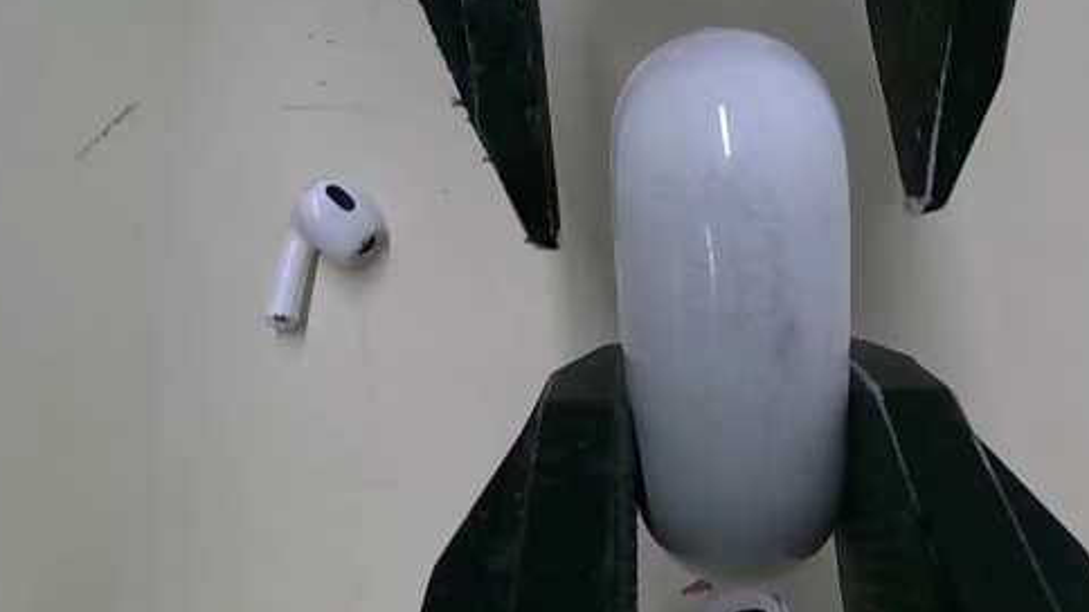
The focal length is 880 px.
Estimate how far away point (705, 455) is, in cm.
7.7
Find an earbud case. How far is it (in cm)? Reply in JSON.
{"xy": [732, 322], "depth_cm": 7.5}
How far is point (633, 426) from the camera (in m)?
0.08
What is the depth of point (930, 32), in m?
0.10
